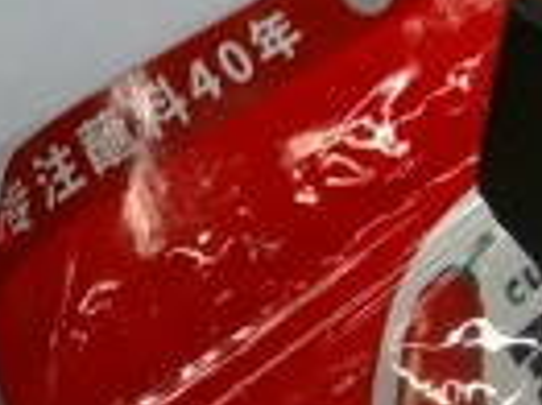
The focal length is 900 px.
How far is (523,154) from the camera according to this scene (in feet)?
0.338

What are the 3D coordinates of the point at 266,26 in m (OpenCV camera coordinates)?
(-0.001, -0.026, 0.133)

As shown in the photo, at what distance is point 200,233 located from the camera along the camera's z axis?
12.6cm

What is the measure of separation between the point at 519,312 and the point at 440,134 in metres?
0.028

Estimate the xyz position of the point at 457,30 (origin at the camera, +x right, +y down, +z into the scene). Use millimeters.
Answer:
(28, -27, 143)

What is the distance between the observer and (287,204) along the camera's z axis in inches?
5.14

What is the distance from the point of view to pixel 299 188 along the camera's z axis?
0.432 ft

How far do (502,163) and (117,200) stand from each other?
0.049 meters

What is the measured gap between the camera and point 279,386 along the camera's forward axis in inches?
4.96

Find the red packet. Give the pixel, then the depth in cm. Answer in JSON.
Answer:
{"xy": [312, 274], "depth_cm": 13.0}

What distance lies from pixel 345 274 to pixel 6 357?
0.159ft

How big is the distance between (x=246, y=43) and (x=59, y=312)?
0.047 meters

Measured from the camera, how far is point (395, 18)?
14.0 centimetres

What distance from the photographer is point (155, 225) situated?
0.407 feet

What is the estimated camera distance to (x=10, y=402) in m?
0.113
